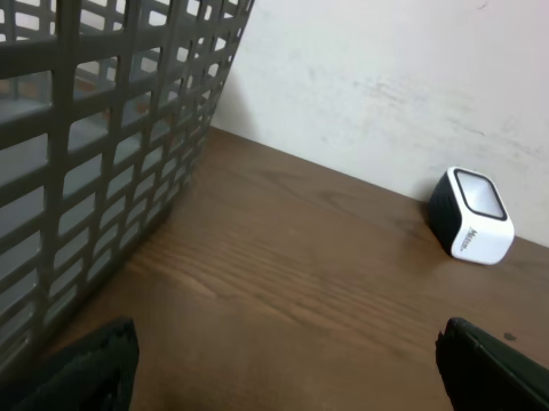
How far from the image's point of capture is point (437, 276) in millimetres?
451

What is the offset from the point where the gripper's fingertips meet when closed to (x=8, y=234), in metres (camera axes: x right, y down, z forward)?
(-0.100, -0.023, 0.044)

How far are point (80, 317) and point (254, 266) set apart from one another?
0.513 feet

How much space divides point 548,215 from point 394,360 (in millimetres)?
477

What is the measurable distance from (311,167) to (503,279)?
0.322 meters

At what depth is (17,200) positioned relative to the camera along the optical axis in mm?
146

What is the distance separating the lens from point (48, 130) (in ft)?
0.428

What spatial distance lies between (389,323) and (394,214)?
23.8cm

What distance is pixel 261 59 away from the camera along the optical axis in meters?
0.564

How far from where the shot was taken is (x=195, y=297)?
315 millimetres

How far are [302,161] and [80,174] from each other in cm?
47.4

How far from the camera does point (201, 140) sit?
0.355 m

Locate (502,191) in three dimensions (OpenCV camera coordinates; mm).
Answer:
(380, -24, 602)

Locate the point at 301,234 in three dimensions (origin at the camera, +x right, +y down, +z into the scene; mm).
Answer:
(32, 34, 438)

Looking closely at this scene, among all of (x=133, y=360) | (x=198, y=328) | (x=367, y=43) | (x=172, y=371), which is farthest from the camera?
(x=367, y=43)

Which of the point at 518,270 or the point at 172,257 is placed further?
the point at 518,270

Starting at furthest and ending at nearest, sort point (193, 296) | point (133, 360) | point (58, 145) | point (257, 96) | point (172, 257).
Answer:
point (257, 96), point (172, 257), point (193, 296), point (58, 145), point (133, 360)

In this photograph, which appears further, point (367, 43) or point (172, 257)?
point (367, 43)

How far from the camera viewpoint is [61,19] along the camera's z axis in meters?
0.112

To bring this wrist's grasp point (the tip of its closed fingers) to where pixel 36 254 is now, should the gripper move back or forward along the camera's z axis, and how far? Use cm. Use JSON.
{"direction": "forward", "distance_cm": 6.8}

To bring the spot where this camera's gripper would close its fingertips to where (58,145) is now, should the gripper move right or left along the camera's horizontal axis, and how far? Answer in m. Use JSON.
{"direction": "left", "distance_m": 0.082}

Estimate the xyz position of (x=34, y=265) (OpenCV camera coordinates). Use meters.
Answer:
(-0.106, 0.027, 0.166)

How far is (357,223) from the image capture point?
0.502 m

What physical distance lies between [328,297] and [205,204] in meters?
0.175

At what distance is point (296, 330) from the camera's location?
0.317 m

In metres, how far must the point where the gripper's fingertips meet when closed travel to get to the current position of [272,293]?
0.255

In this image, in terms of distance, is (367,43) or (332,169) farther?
(332,169)
